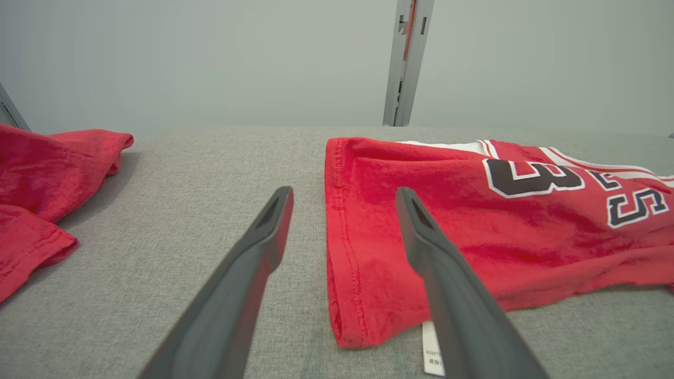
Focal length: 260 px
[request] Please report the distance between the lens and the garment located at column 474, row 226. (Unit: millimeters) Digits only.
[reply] 201
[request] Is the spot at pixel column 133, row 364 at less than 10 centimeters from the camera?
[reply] No.
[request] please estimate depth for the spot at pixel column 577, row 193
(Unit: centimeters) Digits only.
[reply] 18.3
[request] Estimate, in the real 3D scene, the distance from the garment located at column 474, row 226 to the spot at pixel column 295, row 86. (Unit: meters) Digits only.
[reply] 0.548
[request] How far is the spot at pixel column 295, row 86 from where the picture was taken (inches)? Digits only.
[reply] 24.8
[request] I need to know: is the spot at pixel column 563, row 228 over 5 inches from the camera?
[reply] Yes.
